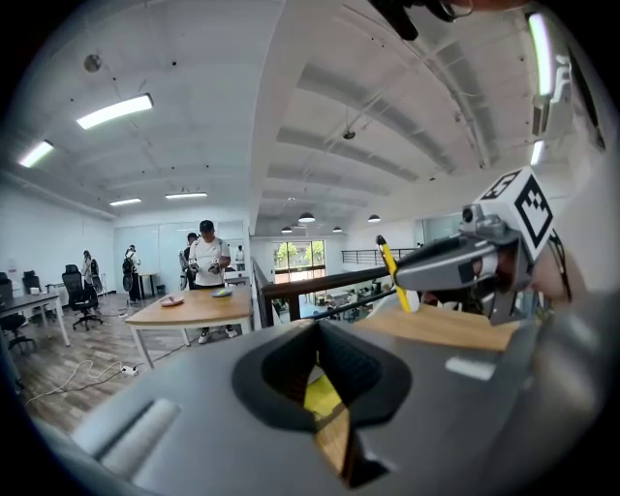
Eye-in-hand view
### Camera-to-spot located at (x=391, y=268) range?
~0.14 m

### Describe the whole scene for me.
This is a wide fisheye view of a bright, white-walled room with tables, office chairs and a few people standing around on the left. On the right, a grey gripper-like device with a black-and-white marker block holds something yellow and black. Beyond a railing in the middle, there is a large window and what looks like a lower level.

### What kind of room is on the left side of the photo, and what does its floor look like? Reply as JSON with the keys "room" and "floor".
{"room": "open office or workshop", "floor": "wood-look planks"}

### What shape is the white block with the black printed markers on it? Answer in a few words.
Roughly a cube

